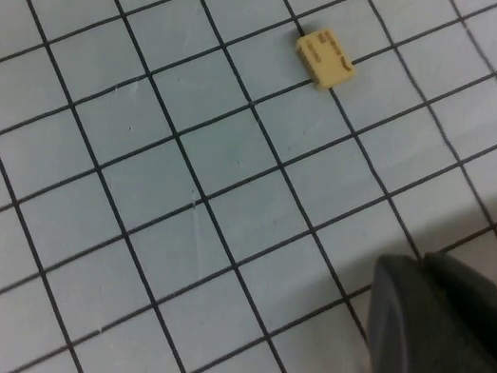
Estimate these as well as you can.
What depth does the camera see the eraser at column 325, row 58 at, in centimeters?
35.8 cm

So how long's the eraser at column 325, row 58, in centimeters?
3.7 cm

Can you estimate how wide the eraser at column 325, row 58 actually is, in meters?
0.025 m

